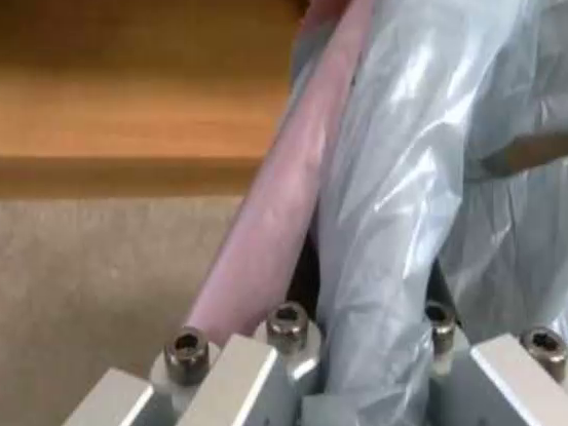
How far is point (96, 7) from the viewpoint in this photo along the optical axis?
0.486 meters

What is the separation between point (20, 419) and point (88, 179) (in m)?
0.158

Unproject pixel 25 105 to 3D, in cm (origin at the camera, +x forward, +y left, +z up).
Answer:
(42.1, 21.9, 6.9)

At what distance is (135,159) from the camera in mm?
429

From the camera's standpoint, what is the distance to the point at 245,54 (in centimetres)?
51.2

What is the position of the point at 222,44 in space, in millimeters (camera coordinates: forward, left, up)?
(509, 63, 129)

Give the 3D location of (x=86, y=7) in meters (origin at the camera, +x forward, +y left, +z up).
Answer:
(0.483, 0.192, 0.150)

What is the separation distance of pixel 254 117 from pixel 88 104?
149 mm

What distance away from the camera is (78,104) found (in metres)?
0.435

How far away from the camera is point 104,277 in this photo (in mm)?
449

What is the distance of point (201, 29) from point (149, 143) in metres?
0.124

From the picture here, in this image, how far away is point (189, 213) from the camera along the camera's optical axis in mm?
494

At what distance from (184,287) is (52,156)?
0.141m

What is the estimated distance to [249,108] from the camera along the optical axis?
19.02 inches

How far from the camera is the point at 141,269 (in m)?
0.461

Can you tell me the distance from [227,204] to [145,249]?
0.289 ft

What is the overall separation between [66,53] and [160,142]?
110 millimetres

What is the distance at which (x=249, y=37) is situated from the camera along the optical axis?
1.718ft
